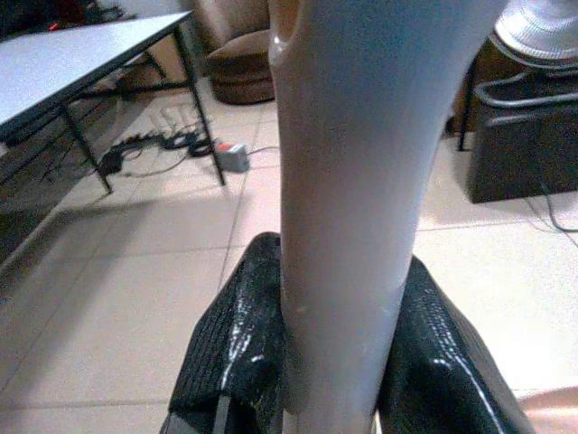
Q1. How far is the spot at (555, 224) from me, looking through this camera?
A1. approximately 104.7 centimeters

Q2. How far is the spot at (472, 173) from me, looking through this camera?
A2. approximately 115.0 centimeters

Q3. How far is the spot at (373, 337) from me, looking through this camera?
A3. approximately 6.0 centimeters

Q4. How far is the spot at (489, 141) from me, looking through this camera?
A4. approximately 103.7 centimeters

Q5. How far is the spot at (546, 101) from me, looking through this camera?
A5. approximately 101.9 centimeters

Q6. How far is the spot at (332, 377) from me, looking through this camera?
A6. approximately 6.4 centimeters

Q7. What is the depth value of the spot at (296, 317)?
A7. approximately 6.2 centimeters

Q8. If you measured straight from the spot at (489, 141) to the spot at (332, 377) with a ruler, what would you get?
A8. approximately 114.4 centimeters

